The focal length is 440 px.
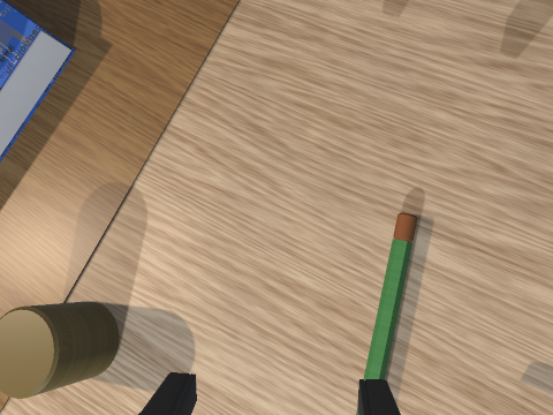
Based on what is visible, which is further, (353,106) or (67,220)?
(67,220)

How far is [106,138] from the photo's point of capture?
27.8 centimetres

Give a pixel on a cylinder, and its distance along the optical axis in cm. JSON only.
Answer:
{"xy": [50, 347], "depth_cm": 21.5}

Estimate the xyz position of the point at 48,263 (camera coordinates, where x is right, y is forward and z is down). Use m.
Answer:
(-0.135, 0.278, 0.033)

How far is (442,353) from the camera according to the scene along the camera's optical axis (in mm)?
202

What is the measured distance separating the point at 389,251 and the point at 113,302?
15.9cm

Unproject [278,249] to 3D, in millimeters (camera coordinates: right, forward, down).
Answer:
(1, 235, 22)

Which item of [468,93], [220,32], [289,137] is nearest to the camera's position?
[468,93]

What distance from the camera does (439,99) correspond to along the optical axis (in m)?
0.219

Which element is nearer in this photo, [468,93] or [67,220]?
[468,93]

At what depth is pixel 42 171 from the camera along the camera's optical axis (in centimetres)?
29.0

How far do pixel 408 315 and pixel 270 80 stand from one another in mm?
146

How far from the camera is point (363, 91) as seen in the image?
23.2cm

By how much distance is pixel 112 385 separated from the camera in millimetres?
254

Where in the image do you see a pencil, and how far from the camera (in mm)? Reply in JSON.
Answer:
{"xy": [391, 297], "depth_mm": 204}

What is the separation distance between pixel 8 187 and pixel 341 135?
0.214m

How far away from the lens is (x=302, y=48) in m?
0.247

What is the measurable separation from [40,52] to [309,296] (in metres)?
0.218

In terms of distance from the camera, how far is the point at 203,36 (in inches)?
10.51
